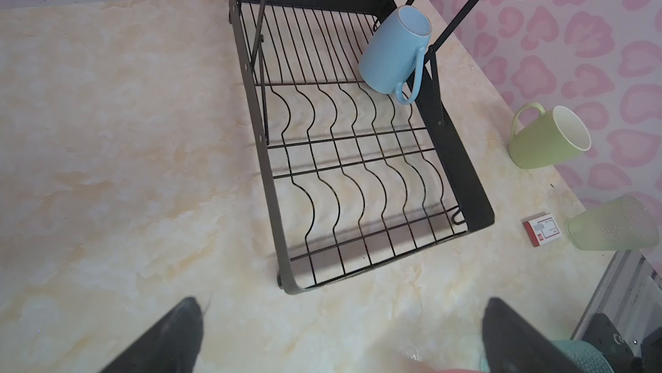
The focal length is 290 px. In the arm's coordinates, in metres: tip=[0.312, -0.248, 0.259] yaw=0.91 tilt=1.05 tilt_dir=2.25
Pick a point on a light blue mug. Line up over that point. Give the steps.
Light blue mug: pixel (393, 51)
Where the gripper would land: (250, 327)
Error right in the image ≈ 0.140 m
Error up in the image ≈ 0.318 m
Image right, in the arm's axes = (cos(yaw), sin(yaw)) = (cos(0.91), sin(0.91)) = (0.614, 0.790)
Image up, in the arm's axes = (-sin(yaw), cos(yaw)) = (-0.790, 0.614)
Move = error right × image right + error up × image up = 0.140 × (0.614, 0.790) + 0.318 × (-0.790, 0.614) = (-0.165, 0.306) m
Target = tip + move = (0.312, -0.248) + (-0.165, 0.306) = (0.147, 0.058) m
Length of the move = √((-0.165)² + 0.306²) = 0.348 m
Lined up to begin with (within 0.02 m)? 0.348 ≥ 0.02, so no
